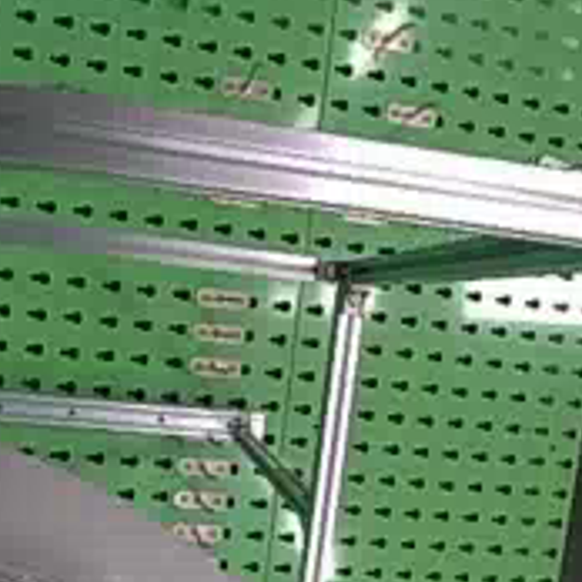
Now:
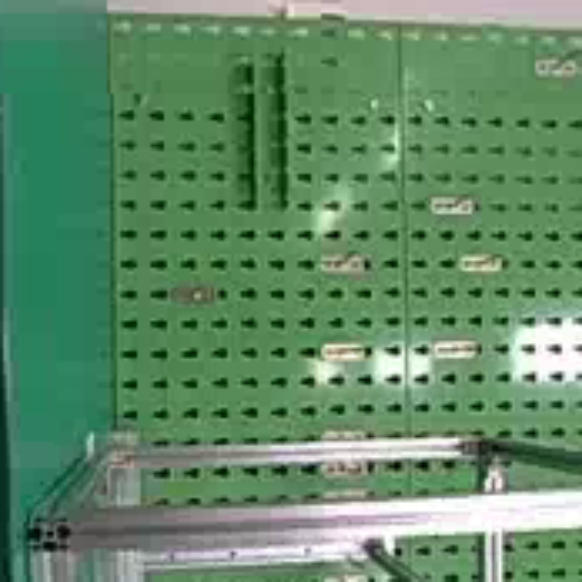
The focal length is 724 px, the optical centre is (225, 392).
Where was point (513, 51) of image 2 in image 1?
out of view
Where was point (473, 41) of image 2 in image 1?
out of view
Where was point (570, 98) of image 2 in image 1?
out of view
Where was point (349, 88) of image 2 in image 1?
out of view
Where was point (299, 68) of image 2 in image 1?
out of view
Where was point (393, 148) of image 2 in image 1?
out of view
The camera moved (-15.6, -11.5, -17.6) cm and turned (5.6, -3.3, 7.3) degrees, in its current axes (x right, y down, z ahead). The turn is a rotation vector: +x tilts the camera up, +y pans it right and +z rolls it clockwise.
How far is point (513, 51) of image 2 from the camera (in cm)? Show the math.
Match in image 1: out of view, so can't triangulate
Depth by eye: about 126.1 cm
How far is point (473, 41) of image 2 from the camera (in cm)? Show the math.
Match in image 1: out of view, so can't triangulate
Depth by eye: about 125.6 cm
